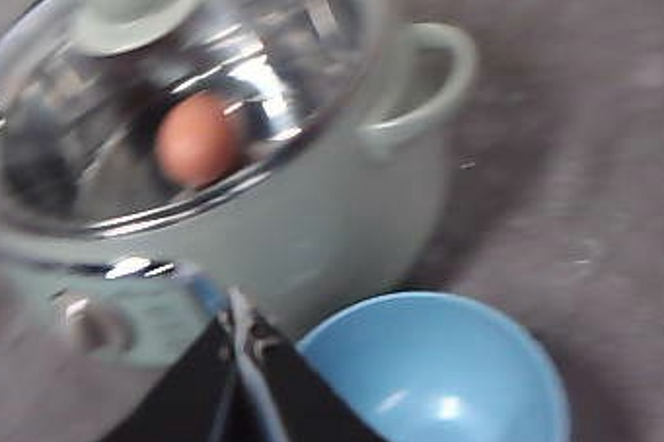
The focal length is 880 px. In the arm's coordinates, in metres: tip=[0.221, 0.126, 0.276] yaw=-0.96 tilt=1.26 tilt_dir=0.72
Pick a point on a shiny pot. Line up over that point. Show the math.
Shiny pot: pixel (261, 14)
Where the gripper would land: below the picture
Gap right in the picture ≈ -0.036 m
Gap up in the picture ≈ 0.361 m
Picture right, in the arm's axes = (cos(yaw), sin(yaw)) = (cos(-0.96), sin(-0.96)) = (0.574, -0.819)
Picture up, in the arm's axes = (-sin(yaw), cos(yaw)) = (0.819, 0.574)
Move = gap right × picture right + gap up × picture up = -0.036 × (0.574, -0.819) + 0.361 × (0.819, 0.574) = (0.275, 0.237) m
Goal = tip + move = (0.221, 0.126) + (0.275, 0.237) = (0.496, 0.363) m
Length of the move = √(0.275² + 0.237²) = 0.363 m
Lined up to begin with (within 0.02 m)? 0.363 ≥ 0.02, so no
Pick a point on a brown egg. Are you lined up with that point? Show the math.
Brown egg: pixel (197, 135)
Where the gripper would land: below the picture
Gap right in the picture ≈ -0.079 m
Gap up in the picture ≈ 0.288 m
Picture right, in the arm's axes = (cos(yaw), sin(yaw)) = (cos(-0.96), sin(-0.96)) = (0.574, -0.819)
Picture up, in the arm's axes = (-sin(yaw), cos(yaw)) = (0.819, 0.574)
Move = gap right × picture right + gap up × picture up = -0.079 × (0.574, -0.819) + 0.288 × (0.819, 0.574) = (0.191, 0.230) m
Goal = tip + move = (0.221, 0.126) + (0.191, 0.230) = (0.412, 0.356) m
Length of the move = √(0.191² + 0.230²) = 0.299 m
Lined up (within 0.02 m)? 0.299 ≥ 0.02, so no
